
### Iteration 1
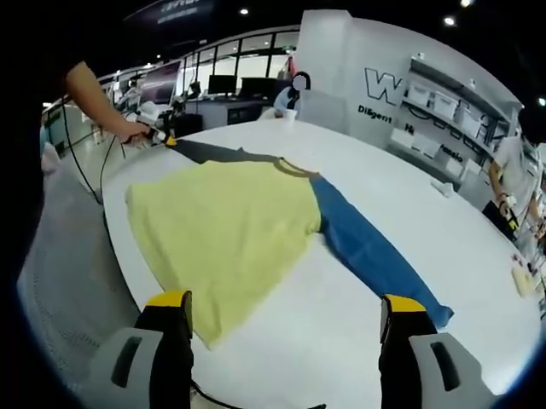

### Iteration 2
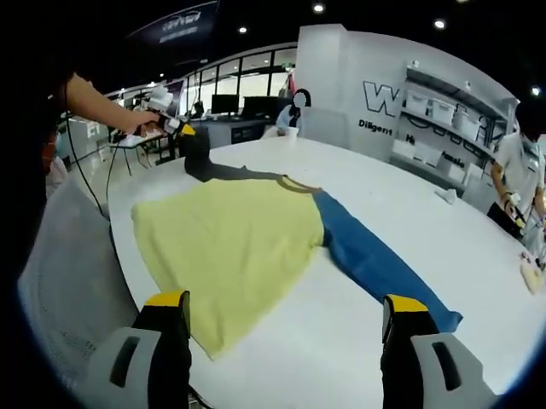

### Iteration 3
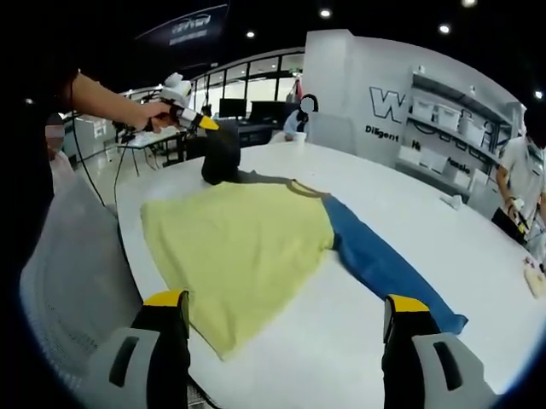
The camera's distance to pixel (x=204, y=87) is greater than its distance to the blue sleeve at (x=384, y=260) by 407.9 centimetres.
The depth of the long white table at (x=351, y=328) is 17.9 centimetres.
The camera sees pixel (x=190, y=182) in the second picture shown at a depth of 46.7 centimetres.
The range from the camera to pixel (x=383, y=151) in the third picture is 222.6 centimetres.
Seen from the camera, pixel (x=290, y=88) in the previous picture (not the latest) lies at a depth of 227.7 centimetres.
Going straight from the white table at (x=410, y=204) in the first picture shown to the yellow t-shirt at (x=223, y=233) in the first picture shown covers 51.0 centimetres.
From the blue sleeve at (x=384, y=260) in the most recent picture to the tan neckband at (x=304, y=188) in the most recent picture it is 29.4 centimetres.
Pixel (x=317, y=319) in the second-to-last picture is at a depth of 19.1 centimetres.
